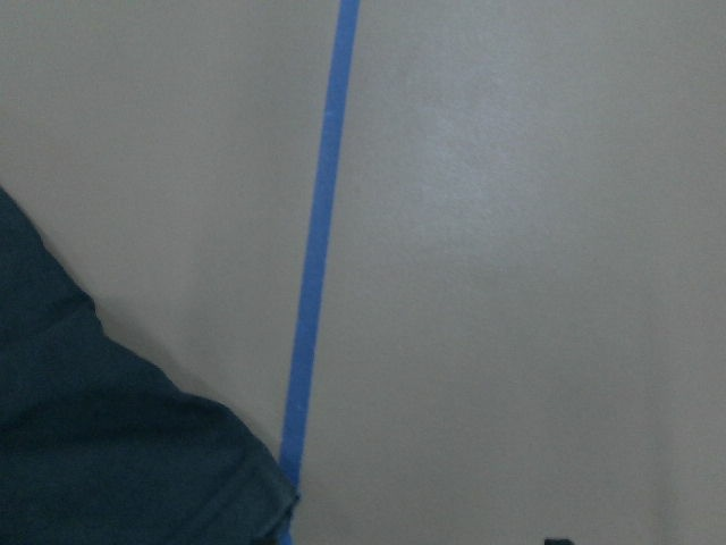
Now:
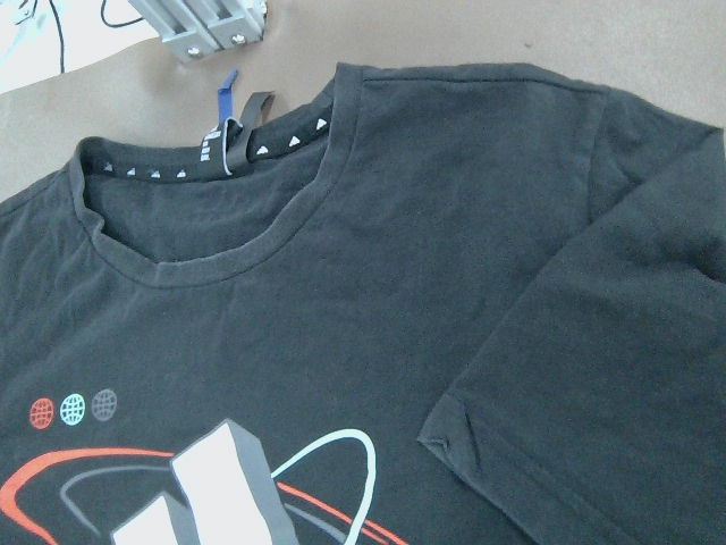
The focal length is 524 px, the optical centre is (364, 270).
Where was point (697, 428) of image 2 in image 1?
out of view
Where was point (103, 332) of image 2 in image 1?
out of view
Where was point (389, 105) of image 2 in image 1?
out of view
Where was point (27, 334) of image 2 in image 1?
out of view
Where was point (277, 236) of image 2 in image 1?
out of view
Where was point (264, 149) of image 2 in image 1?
out of view
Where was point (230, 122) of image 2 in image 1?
out of view
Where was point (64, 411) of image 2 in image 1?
out of view
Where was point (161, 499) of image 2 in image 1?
out of view
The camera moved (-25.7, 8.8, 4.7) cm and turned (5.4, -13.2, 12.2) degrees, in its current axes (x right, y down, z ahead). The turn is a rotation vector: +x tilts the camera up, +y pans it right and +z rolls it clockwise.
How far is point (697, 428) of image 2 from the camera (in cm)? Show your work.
Same point in image 1: out of view, so can't triangulate
Depth ≈ 19.4 cm
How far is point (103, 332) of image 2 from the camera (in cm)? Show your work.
Same point in image 1: out of view, so can't triangulate
Depth ≈ 31.0 cm
